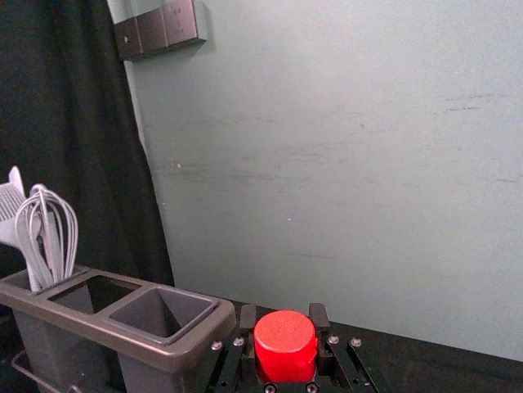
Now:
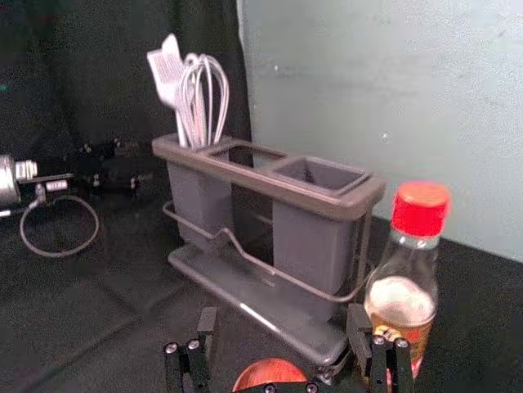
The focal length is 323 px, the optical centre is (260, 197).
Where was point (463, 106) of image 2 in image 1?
[349, 187]
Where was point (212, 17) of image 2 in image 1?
[110, 125]
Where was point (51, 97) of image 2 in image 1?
out of view
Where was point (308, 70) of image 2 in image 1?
[209, 166]
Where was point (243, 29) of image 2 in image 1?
[143, 132]
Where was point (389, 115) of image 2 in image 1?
[289, 201]
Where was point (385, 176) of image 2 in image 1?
[298, 258]
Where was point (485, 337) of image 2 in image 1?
out of view
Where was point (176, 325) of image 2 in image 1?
out of view
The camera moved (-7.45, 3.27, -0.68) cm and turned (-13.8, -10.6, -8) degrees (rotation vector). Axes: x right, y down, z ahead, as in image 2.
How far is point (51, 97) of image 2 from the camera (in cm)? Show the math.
Match in image 1: out of view, so can't triangulate
Depth by eye ≈ 72.2 cm
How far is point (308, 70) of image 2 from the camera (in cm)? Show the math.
Match in image 1: (209, 166)
Lens distortion: small
With the camera's turn undone = (209, 166) rotated by (13.8, 10.6, 8) degrees = (279, 82)
Shift in x = 279 - 308 = -29 px
Pixels from centre = 279 - 260 = 19 px
Depth = (focal length * move right - pixels from centre * move ahead) / shift = (323 * (-7.45) - 19 * (-0.68)) / (-29) = (-2406.35 - (-12.92)) / (-29) = -2393.43 / (-29) = 82.5 cm
